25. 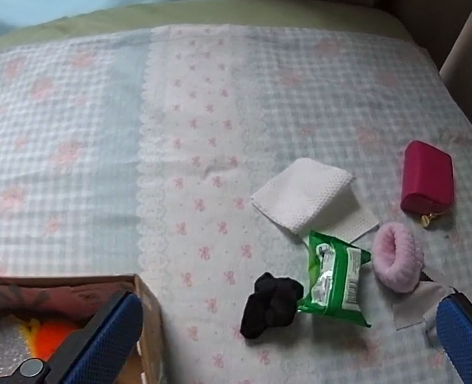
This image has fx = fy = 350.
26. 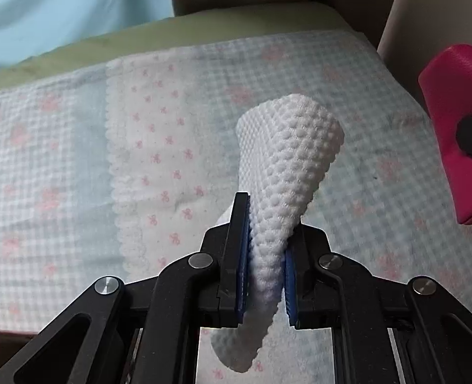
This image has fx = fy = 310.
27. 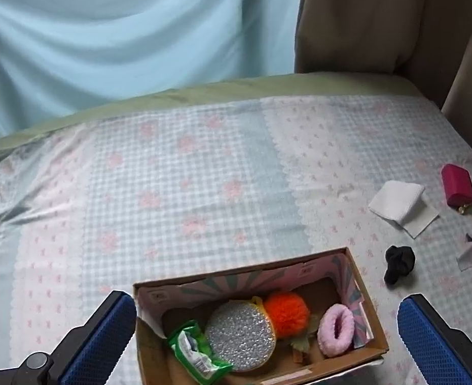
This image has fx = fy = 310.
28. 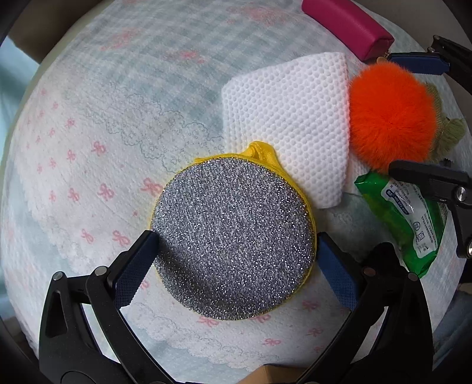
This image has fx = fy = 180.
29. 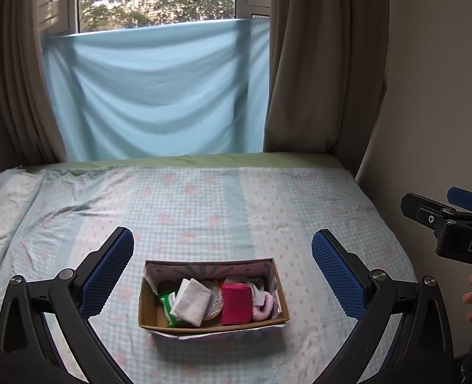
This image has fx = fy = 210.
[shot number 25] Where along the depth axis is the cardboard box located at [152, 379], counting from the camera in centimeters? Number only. 27.2
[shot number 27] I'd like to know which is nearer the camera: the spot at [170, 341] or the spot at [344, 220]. spot at [170, 341]
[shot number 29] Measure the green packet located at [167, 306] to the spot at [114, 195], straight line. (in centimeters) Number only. 56.6
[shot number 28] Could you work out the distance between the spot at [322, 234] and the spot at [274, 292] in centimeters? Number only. 5.0
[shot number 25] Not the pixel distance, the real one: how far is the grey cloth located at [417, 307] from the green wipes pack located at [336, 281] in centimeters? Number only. 12.6
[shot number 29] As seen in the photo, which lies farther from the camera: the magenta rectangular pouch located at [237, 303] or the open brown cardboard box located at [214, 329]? magenta rectangular pouch
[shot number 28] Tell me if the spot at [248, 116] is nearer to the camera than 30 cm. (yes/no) yes
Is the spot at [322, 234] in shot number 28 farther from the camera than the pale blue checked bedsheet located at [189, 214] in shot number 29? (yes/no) no
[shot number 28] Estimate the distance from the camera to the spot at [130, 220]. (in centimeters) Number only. 14.6
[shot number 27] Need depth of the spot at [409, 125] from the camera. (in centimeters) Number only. 77.6
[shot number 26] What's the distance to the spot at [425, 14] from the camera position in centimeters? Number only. 49.1
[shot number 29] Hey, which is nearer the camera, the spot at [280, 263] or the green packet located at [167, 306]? green packet located at [167, 306]
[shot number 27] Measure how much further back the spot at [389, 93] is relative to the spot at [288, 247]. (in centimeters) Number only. 29.7
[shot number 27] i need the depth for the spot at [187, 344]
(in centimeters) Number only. 42.5
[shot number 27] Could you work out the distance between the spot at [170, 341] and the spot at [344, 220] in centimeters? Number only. 40.2
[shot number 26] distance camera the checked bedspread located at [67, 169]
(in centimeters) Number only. 46.8
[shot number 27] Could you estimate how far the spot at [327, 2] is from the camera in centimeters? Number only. 71.1
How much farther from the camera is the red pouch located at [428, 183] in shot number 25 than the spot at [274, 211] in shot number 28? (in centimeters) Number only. 32.1
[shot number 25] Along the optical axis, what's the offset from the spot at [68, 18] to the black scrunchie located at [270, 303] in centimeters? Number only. -33.9
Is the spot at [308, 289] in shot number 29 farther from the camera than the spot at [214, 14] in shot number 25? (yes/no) no
